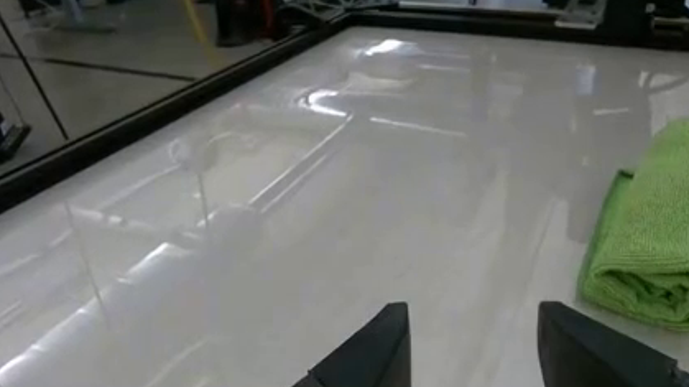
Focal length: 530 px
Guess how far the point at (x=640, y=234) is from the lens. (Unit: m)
0.25 metres.

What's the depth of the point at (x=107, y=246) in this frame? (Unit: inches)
14 inches.

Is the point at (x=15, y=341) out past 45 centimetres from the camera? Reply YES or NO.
NO.

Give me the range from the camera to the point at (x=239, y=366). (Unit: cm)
26 centimetres.

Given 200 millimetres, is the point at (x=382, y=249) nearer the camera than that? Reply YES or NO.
NO.

